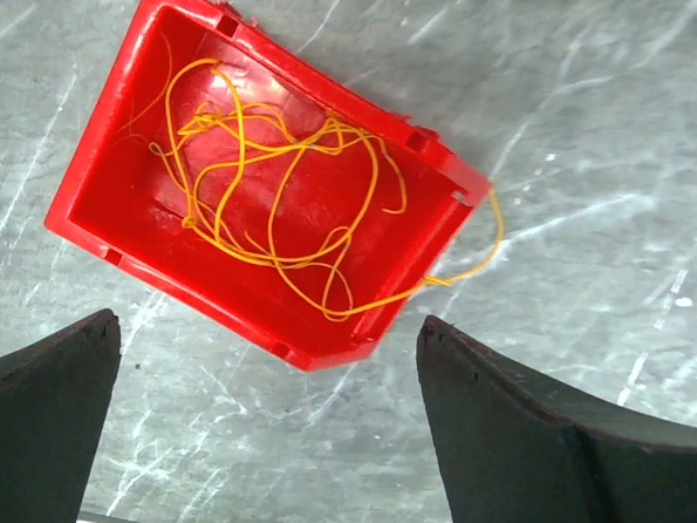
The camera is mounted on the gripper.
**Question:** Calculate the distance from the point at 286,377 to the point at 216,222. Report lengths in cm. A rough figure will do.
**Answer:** 12 centimeters

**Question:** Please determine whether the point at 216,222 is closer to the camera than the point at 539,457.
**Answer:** No

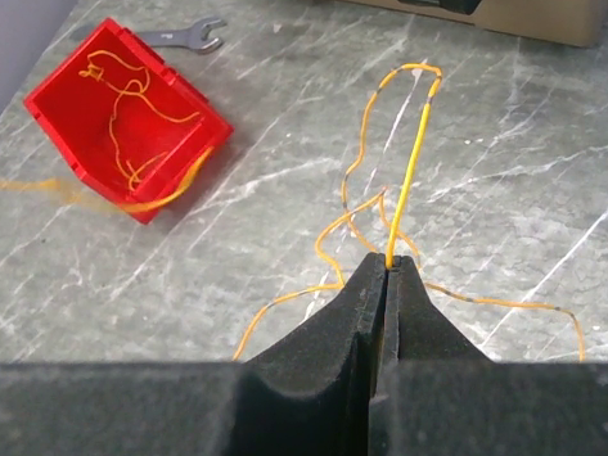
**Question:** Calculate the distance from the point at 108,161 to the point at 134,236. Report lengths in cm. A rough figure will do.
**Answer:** 9 centimeters

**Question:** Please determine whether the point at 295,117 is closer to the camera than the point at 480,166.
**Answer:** No

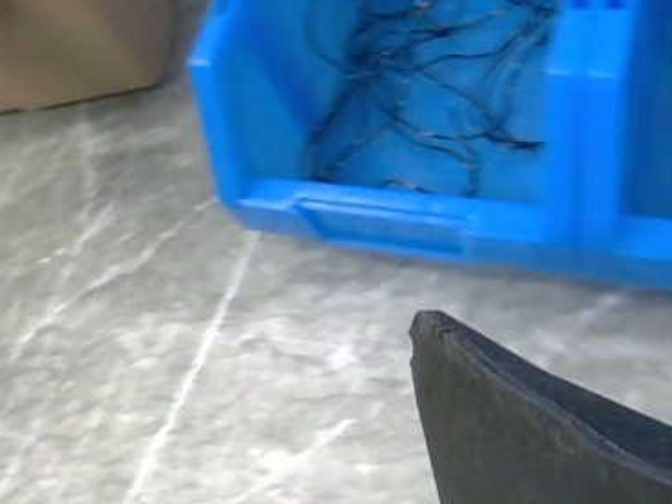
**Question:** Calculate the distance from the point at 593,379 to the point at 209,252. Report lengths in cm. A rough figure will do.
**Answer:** 19 centimeters

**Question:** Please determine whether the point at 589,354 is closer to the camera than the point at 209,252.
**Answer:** Yes

